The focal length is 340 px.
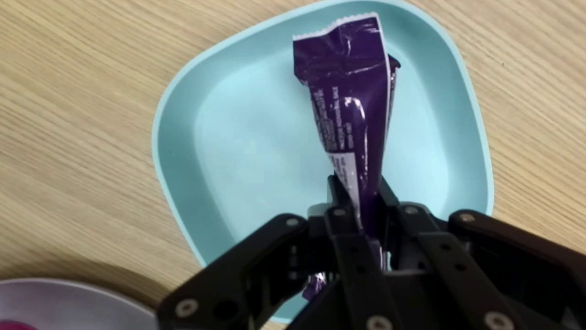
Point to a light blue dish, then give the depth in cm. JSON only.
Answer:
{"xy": [256, 146], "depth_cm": 21.9}

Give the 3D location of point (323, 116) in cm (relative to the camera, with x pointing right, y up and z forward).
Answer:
(1.2, 2.2, 14.6)

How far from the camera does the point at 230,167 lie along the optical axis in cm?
22.3

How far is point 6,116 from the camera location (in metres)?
0.217

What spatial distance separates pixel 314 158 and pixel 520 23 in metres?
0.146

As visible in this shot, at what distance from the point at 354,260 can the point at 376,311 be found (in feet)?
0.070

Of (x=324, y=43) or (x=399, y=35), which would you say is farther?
(x=399, y=35)

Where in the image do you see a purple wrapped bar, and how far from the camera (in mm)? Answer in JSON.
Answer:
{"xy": [350, 92], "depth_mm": 143}

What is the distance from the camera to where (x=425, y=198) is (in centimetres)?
22.8

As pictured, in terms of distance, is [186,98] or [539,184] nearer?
[186,98]

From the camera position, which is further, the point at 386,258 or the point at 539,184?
the point at 539,184

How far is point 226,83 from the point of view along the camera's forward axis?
208mm

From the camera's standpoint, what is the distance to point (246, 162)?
0.729 feet

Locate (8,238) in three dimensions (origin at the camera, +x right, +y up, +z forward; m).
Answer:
(-0.206, -0.053, 0.242)

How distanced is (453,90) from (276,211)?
0.442ft

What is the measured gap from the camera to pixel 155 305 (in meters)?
0.255

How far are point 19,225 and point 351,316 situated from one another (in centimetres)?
26.6

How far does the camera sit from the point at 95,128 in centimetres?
21.9

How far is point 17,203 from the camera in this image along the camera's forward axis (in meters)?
0.234
